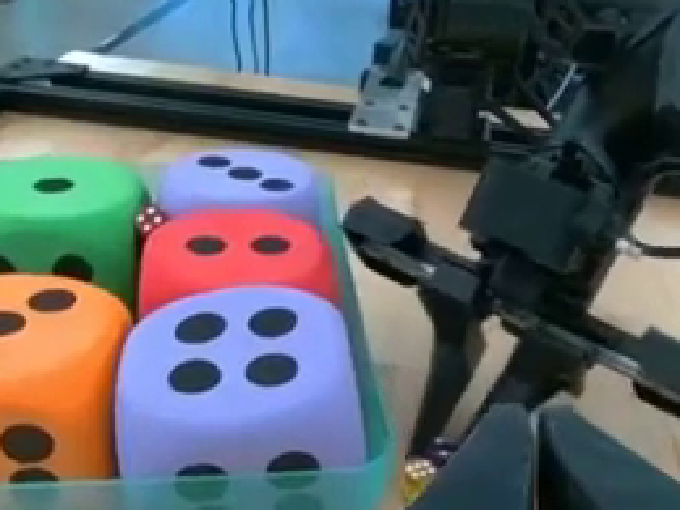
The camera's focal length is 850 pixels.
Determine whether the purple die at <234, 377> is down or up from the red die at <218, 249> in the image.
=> Down
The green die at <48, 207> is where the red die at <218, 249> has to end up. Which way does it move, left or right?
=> Left
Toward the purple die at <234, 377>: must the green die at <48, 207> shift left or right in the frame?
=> Right
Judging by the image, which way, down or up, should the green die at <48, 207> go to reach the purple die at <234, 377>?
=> Down
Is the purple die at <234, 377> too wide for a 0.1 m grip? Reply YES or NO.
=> NO
